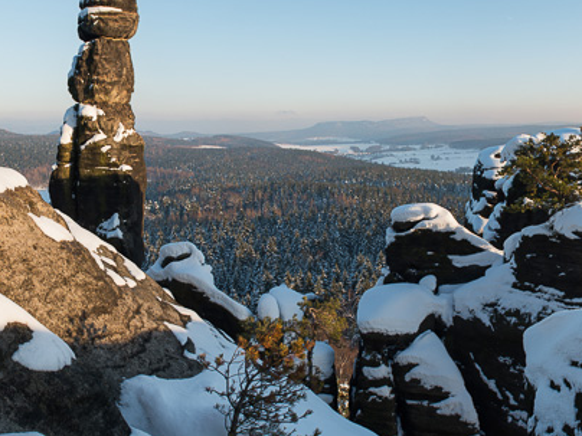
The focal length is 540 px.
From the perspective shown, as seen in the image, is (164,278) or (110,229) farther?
(110,229)

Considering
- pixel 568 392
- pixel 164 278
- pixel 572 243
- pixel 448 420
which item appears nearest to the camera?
pixel 568 392

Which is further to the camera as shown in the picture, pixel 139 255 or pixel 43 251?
pixel 139 255

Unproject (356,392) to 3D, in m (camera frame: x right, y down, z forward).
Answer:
(3.35, 8.64, 26.15)

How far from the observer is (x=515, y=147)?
1455 inches

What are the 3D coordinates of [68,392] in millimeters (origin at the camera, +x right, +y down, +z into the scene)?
(-4018, 3319, 11195)

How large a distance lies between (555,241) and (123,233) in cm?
2653

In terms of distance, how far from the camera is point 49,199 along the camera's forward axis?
130 ft

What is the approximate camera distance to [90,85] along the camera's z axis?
118ft

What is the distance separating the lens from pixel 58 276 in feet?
49.6

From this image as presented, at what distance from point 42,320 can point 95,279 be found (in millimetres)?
2019

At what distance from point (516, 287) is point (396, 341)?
6.60m

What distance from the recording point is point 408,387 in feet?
79.9

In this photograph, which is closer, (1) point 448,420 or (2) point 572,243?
(2) point 572,243

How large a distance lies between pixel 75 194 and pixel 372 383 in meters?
22.1

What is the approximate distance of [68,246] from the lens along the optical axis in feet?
52.3

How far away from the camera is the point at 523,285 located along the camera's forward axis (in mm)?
21808

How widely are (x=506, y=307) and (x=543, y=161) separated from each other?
25.1ft

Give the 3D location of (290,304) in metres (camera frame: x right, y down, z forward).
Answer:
(0.25, 6.12, 38.62)

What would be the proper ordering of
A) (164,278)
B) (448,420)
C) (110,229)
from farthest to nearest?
(110,229)
(164,278)
(448,420)

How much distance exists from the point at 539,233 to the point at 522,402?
771 centimetres

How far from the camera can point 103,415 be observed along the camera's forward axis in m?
11.7

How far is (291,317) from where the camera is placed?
35207mm
